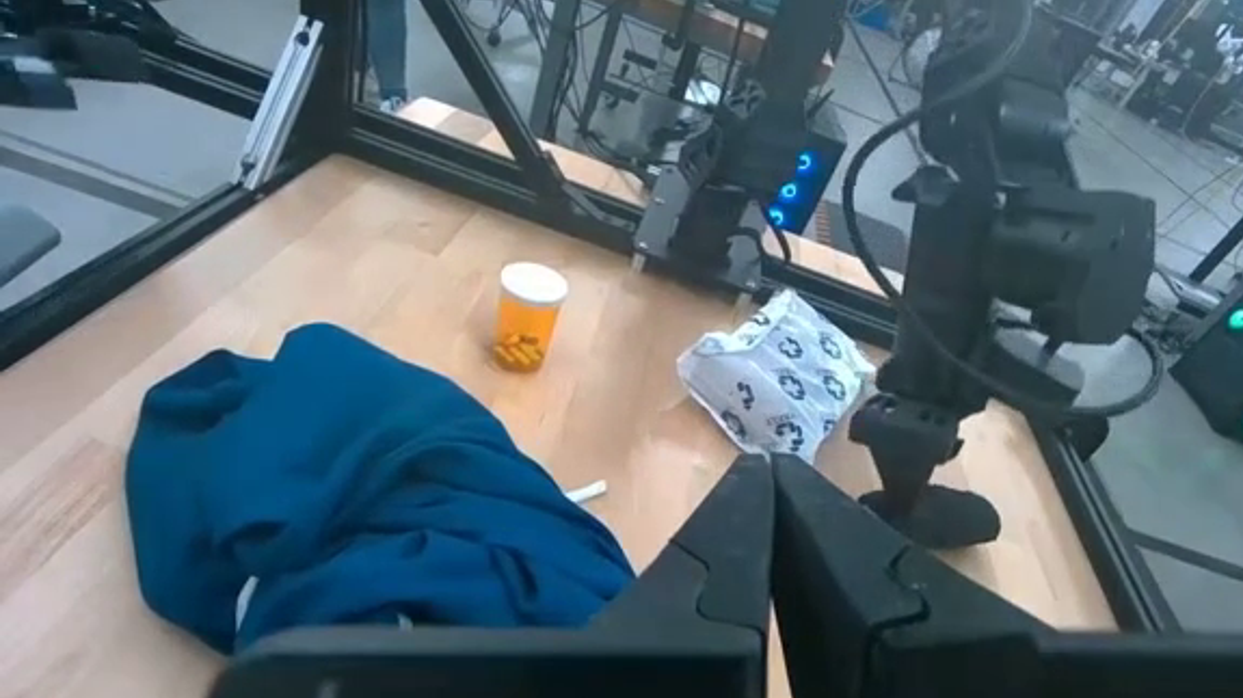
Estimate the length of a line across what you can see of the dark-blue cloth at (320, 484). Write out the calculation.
True size: about 18.6 cm
Opposite edges: (129, 499), (539, 468)
Size in the image = sqrt((539 - 129)^2 + (499 - 468)^2) = 411 px
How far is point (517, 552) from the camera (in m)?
0.294
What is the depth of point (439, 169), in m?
0.640
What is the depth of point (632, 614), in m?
0.061
